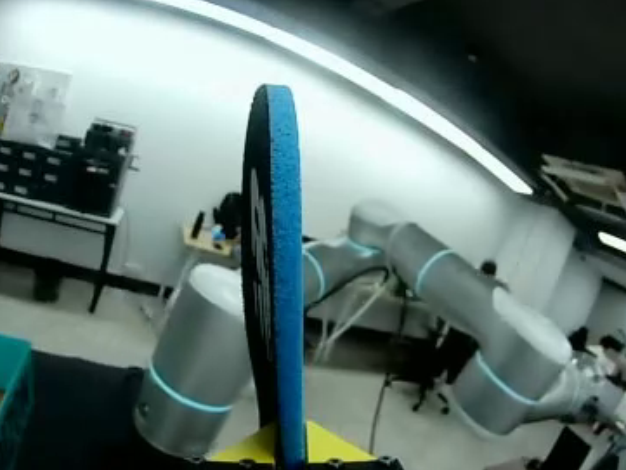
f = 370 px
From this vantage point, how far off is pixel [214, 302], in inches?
11.5 inches
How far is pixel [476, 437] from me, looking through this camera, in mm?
2614 millimetres
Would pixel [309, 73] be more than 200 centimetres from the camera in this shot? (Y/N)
Y
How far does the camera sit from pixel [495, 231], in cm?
447.4 centimetres
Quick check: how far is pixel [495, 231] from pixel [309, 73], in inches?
122.6 inches
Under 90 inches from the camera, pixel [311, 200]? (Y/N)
N
